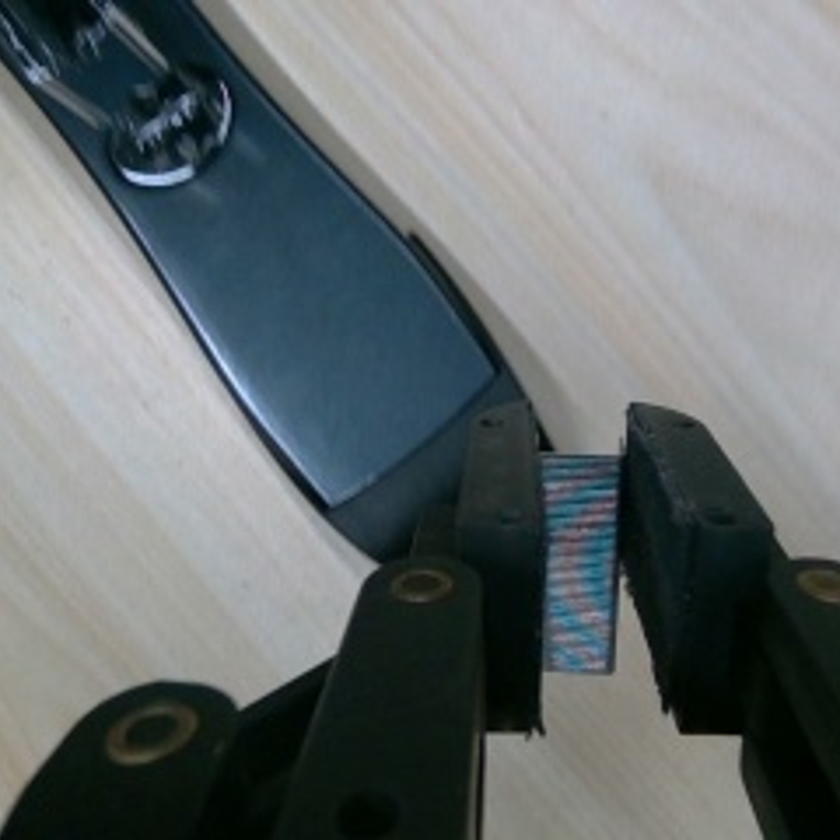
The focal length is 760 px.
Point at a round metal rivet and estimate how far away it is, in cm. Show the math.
Location: (173, 131)
Opposite edges: (124, 180), (215, 74)
Apparent size = sqrt((215 - 124)**2 + (180 - 74)**2) = 140 px
Physical size ~ 2.9 cm
Depth = focal length * physical size / apparent size = 760 * 2.9 / 140 = 15.7 cm
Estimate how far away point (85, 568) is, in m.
0.168
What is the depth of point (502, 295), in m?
0.165
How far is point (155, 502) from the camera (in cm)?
16.8
